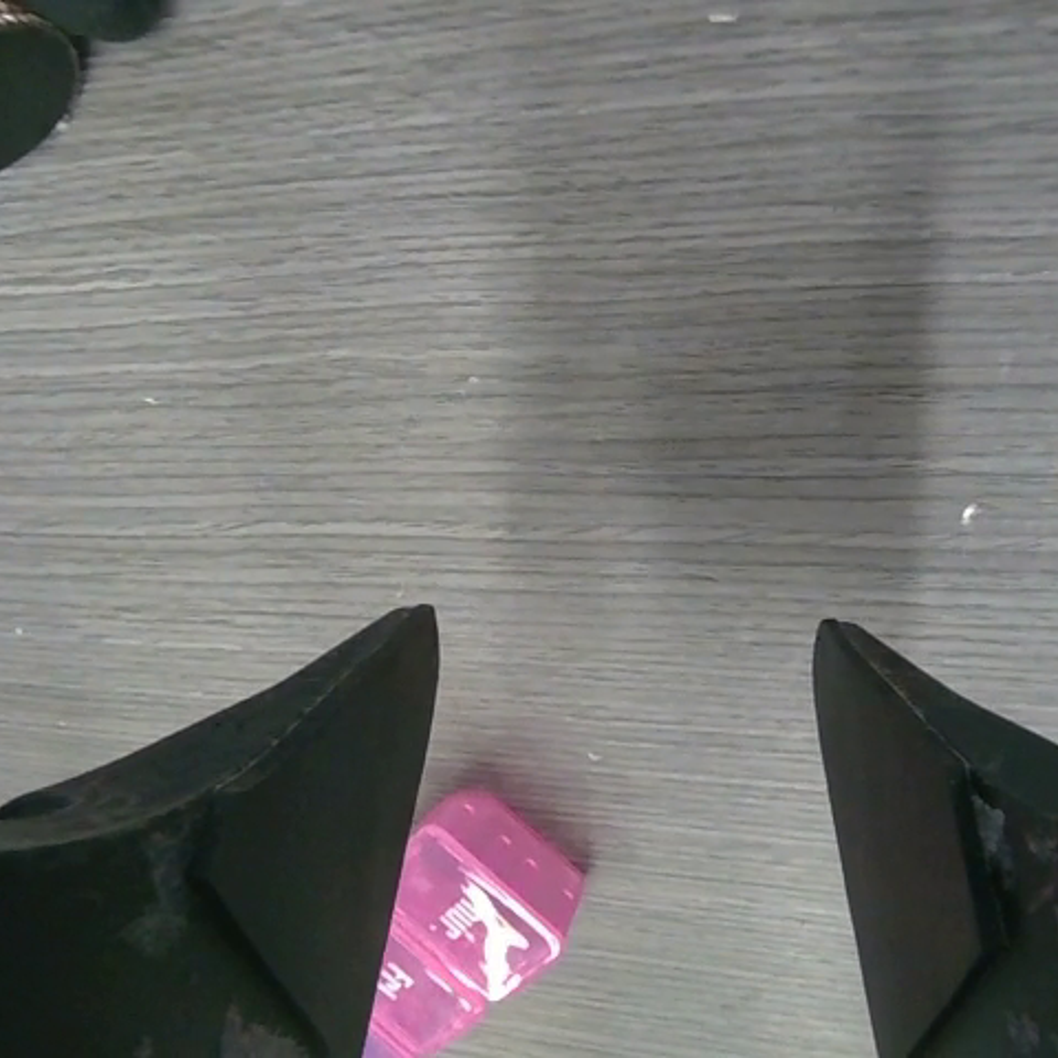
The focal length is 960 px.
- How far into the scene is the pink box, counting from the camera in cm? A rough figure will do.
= 19
